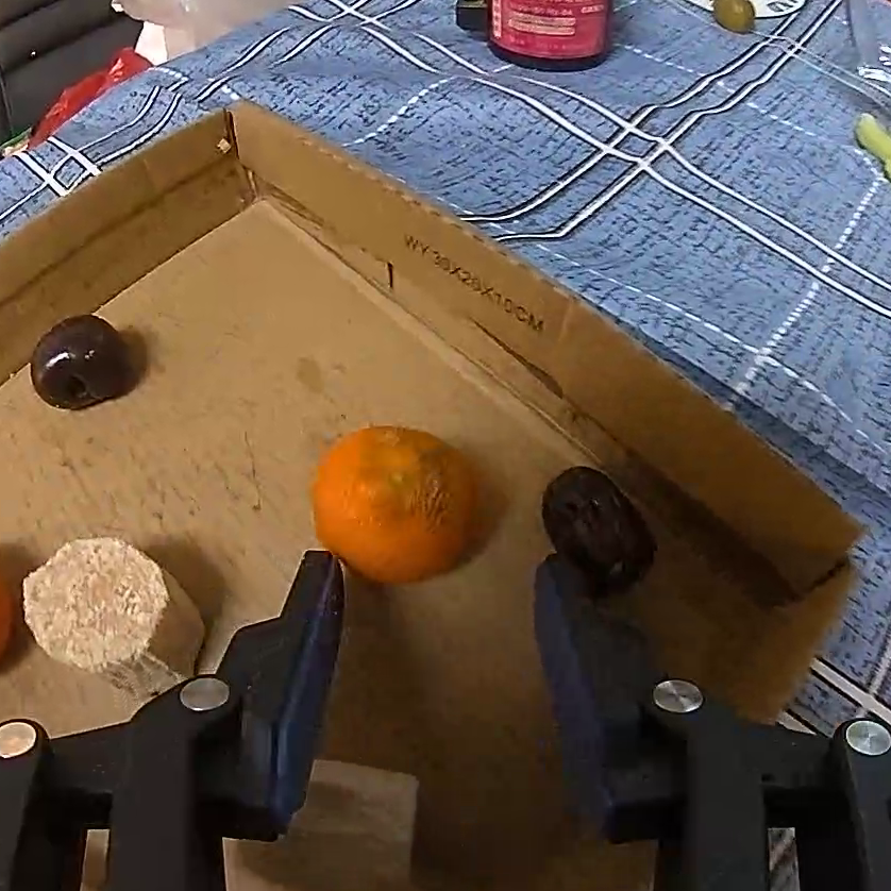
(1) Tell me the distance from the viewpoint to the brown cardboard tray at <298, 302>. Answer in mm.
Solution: approx. 179 millimetres
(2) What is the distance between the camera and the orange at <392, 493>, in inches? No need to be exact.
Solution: approx. 5 inches
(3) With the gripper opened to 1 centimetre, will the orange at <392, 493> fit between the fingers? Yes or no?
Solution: no
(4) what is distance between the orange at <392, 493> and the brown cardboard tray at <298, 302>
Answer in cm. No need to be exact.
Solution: approx. 8 centimetres
